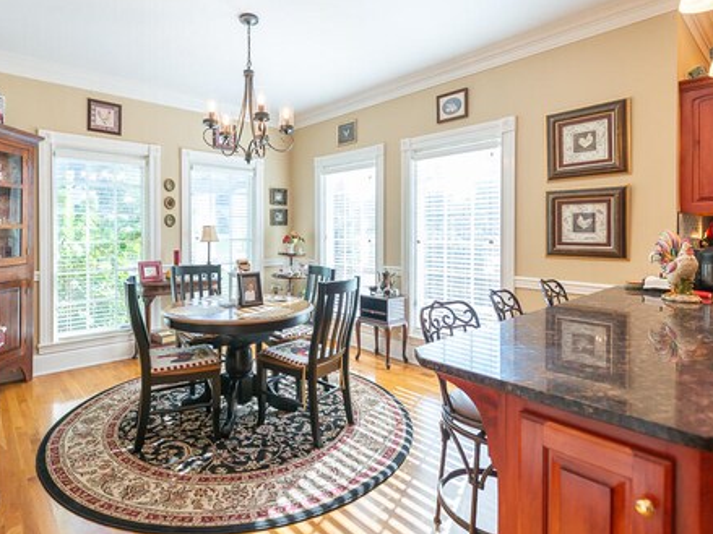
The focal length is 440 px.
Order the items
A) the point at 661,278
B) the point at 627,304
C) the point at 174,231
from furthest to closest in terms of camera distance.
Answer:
the point at 174,231
the point at 661,278
the point at 627,304

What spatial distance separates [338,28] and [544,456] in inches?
122

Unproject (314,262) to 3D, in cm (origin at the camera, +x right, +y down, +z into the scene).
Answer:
(-56, -7, 548)

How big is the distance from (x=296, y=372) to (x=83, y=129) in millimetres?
3141

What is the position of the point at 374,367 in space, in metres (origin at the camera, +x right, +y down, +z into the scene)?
(0.13, 0.95, 4.33)

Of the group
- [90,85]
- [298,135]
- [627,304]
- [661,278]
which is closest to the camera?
[627,304]

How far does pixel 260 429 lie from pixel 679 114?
3.35 meters

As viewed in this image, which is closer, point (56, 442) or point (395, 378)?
point (56, 442)

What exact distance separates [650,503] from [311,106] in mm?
4950

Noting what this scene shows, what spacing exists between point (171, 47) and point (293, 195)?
2574 mm

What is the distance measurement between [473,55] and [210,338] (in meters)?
3.19

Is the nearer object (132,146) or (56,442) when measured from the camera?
(56,442)

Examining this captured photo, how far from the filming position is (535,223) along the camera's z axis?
3656 mm

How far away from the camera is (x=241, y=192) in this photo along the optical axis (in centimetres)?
518

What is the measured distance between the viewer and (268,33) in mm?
3204

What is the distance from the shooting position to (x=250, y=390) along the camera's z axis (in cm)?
322

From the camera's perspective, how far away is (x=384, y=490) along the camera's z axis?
2.36m

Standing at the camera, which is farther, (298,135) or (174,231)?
(298,135)

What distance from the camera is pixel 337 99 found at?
4.93 meters

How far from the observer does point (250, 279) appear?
313cm

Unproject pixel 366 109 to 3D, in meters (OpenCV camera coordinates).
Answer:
(0.08, -1.73, 4.77)

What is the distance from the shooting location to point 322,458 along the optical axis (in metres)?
2.60

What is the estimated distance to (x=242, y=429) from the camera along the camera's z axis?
2.88 m
